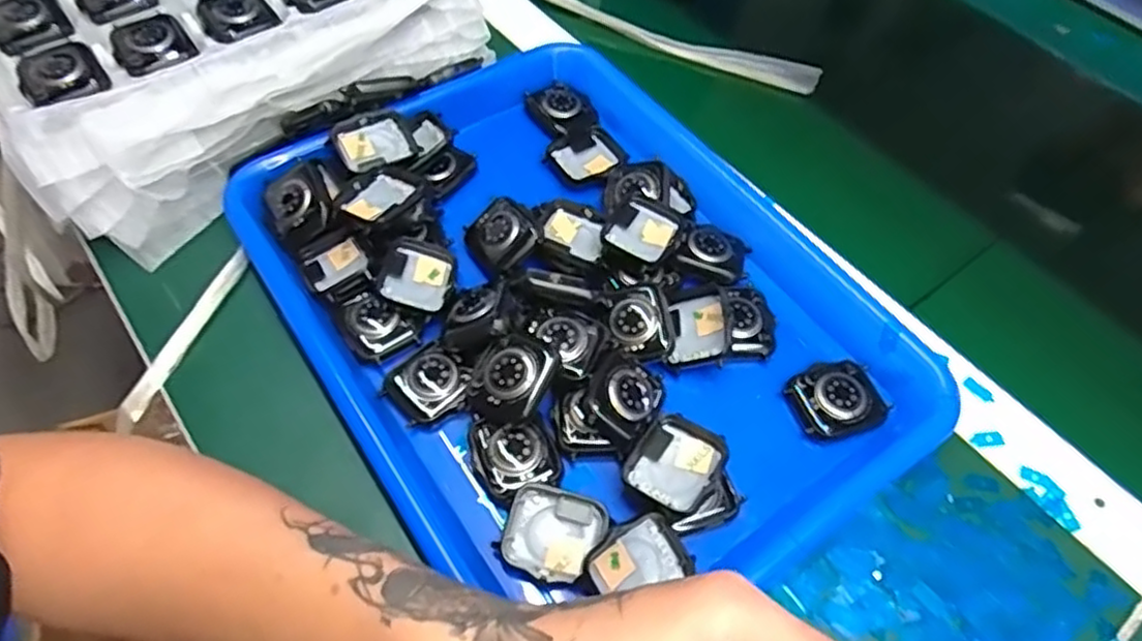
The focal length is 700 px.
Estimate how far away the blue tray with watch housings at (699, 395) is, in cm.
36.8
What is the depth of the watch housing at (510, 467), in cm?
32.1
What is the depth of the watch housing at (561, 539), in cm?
30.6
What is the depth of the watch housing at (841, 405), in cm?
34.5
